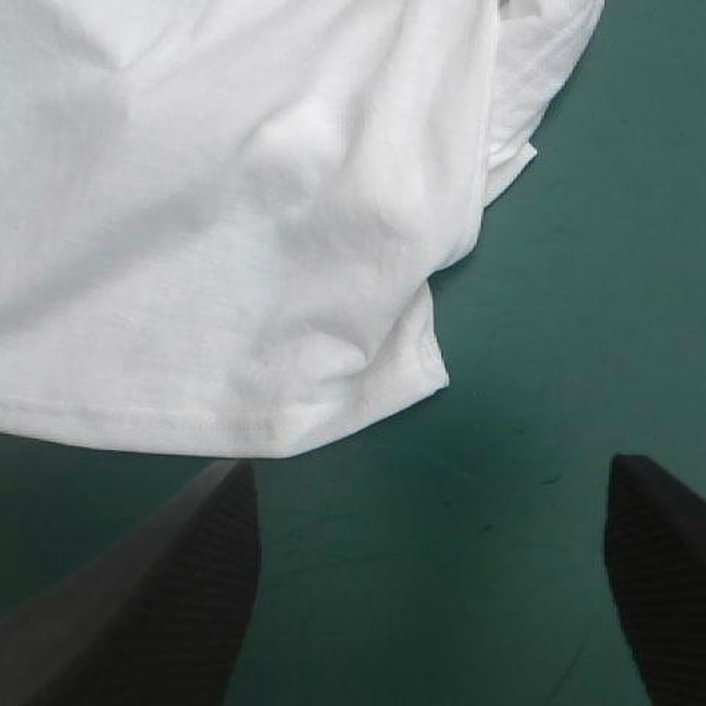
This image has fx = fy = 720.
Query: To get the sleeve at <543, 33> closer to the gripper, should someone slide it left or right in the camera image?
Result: left
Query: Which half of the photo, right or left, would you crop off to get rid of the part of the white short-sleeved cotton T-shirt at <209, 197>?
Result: left
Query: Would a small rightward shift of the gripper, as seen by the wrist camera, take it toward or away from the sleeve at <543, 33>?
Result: toward
